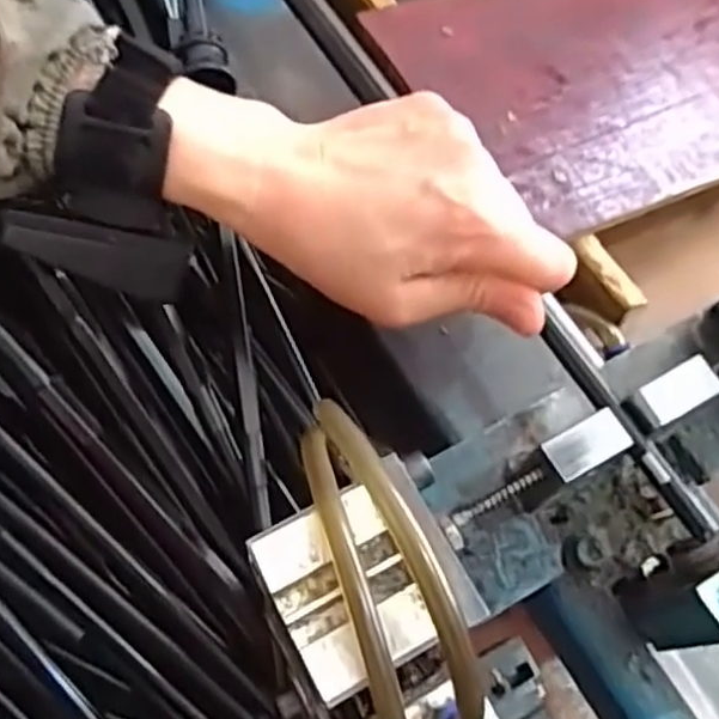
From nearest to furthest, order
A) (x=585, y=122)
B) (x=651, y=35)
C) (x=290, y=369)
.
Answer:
(x=290, y=369) < (x=585, y=122) < (x=651, y=35)

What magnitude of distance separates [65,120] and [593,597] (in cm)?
25.5

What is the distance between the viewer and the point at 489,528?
1.010 ft

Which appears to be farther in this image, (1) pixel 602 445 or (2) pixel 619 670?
(2) pixel 619 670

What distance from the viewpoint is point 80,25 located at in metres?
0.260

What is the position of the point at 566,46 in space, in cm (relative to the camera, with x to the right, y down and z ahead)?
(11.7, -17.8, 45.6)

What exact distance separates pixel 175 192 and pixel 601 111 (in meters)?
0.262

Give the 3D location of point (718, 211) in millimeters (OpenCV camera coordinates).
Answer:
(214, -89, 486)

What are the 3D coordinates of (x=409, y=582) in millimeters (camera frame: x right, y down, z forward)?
(15, 66, 243)

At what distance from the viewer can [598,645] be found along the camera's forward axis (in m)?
0.310

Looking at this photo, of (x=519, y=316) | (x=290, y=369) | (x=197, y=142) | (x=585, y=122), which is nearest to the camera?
(x=197, y=142)

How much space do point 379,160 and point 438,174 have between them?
2.2 cm

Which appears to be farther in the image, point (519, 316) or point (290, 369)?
point (290, 369)

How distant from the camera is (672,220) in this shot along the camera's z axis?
487 millimetres

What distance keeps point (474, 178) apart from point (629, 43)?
0.250m

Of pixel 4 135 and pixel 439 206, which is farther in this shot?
pixel 439 206

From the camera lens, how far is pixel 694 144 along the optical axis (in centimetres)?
43.8

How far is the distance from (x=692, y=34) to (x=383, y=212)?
0.323 meters

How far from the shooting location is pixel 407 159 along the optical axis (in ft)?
0.947

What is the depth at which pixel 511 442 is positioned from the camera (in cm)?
32.5

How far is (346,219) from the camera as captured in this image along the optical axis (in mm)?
277

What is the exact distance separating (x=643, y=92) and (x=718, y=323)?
17.5cm

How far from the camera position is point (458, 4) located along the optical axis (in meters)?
0.450
